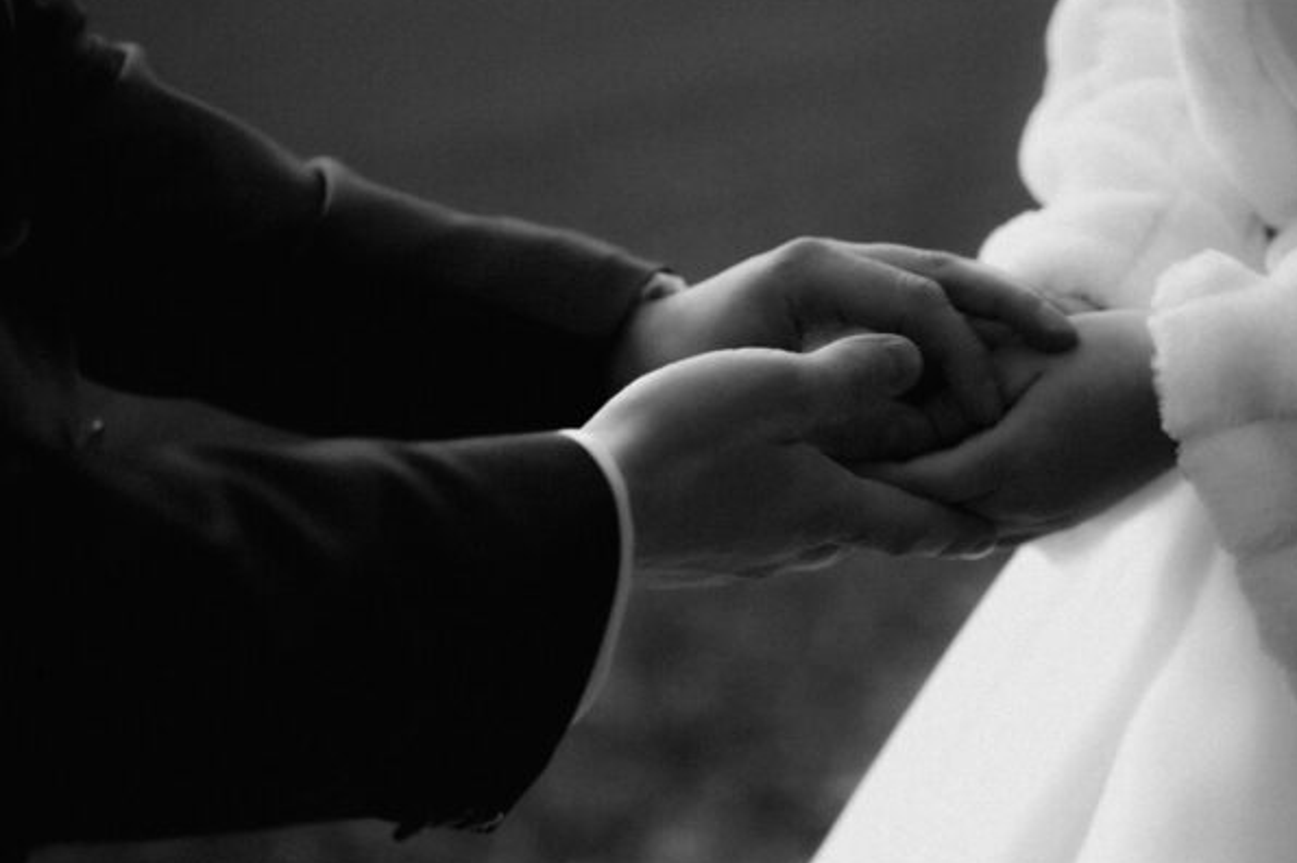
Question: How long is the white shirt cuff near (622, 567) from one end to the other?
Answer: 0.11 metres

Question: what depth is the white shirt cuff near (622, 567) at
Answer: 1.28 metres

